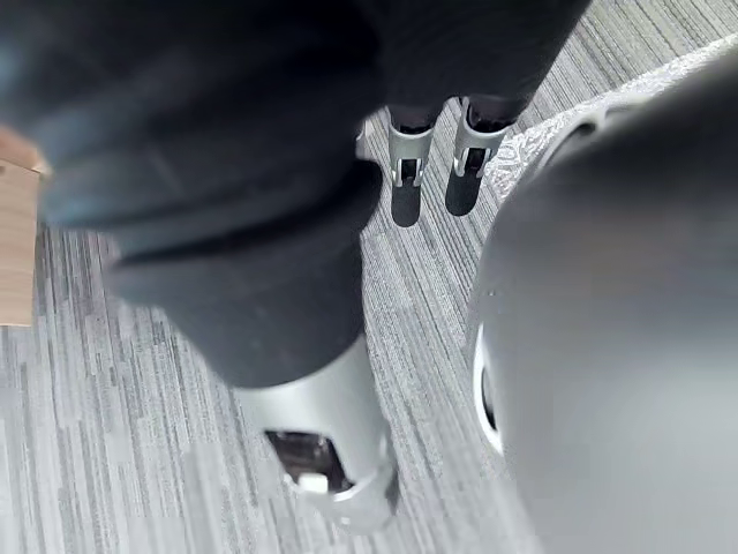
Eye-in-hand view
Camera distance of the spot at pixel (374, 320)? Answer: The spot at pixel (374, 320) sits about 62.1 centimeters away.
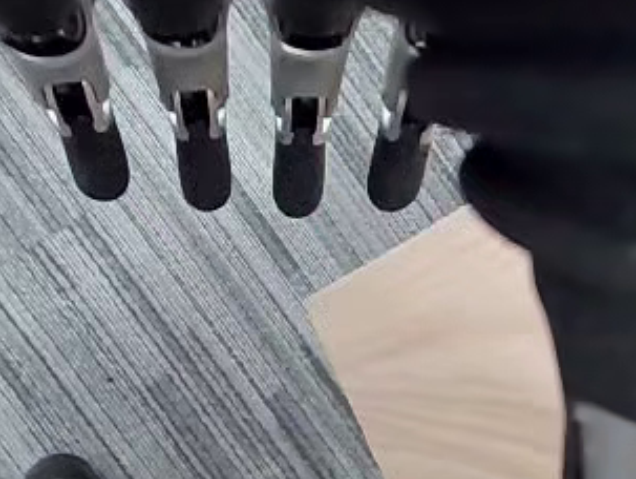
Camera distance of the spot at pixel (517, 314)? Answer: The spot at pixel (517, 314) sits about 27.7 centimeters away.
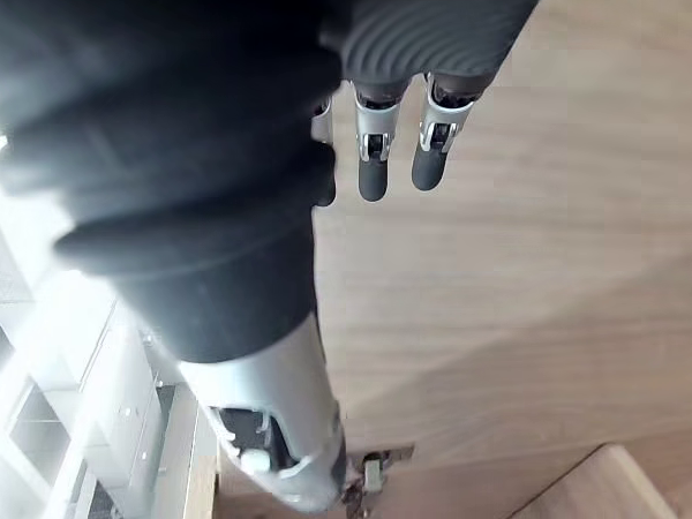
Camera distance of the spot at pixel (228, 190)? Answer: The spot at pixel (228, 190) sits about 4.3 centimeters away.
